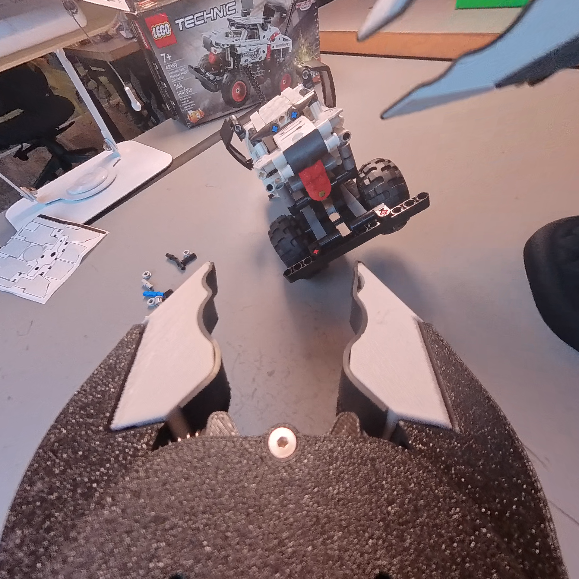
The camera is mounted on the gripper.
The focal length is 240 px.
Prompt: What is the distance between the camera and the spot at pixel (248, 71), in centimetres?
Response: about 40.3 cm

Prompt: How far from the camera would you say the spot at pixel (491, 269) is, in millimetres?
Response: about 197 mm

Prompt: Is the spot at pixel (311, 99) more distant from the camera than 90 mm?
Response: yes

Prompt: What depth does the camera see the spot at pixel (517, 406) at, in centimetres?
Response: about 14.6 cm

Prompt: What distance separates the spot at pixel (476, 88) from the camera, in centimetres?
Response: about 14.1 cm

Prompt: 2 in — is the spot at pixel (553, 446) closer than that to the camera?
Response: no

